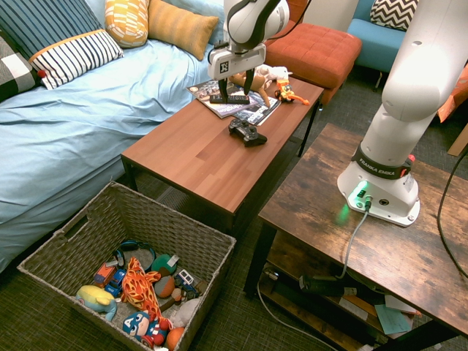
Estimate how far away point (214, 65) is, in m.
0.822
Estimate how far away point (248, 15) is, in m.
0.643
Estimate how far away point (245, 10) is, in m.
0.643
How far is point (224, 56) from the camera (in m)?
0.821
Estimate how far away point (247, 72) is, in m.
0.933
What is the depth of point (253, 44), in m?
0.686
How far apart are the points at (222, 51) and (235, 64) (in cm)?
6.0
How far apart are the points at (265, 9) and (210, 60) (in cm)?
24.2
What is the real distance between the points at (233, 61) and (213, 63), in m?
0.069
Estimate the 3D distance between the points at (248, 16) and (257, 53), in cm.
25.5
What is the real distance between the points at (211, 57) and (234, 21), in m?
0.163
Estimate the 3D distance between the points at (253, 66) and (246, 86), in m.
0.080
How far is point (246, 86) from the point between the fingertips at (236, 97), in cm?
4.9
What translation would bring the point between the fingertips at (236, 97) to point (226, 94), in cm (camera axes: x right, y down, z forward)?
-3.3, 0.4, -5.1
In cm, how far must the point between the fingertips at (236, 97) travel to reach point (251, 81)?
7.1
